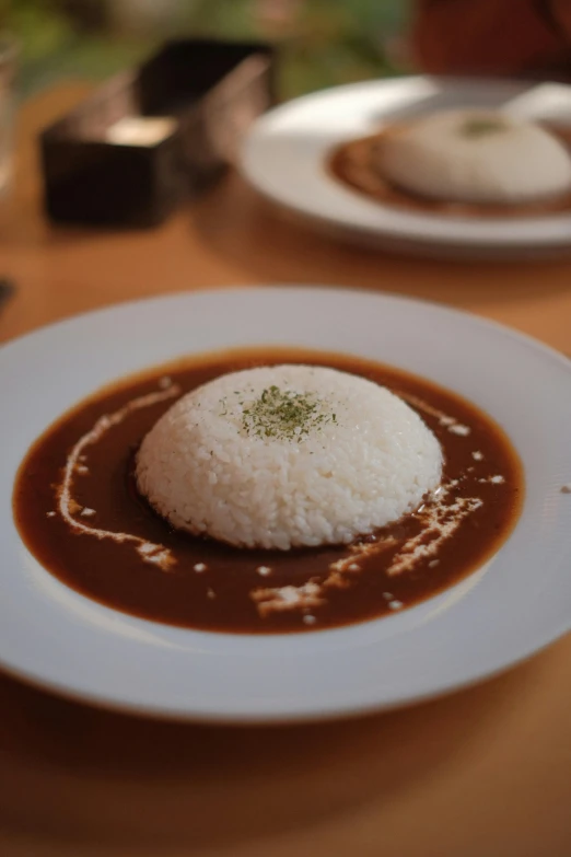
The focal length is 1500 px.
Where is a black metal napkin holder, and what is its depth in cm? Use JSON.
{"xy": [154, 134], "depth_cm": 102.4}
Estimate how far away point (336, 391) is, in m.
0.630
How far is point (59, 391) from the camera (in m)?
0.671
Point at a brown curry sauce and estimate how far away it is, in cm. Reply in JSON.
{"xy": [228, 563], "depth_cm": 55.9}
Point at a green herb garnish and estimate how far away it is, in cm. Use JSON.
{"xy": [284, 415], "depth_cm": 60.7}
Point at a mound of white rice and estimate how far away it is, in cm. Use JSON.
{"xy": [288, 458], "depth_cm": 58.4}
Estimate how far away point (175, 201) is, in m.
0.938
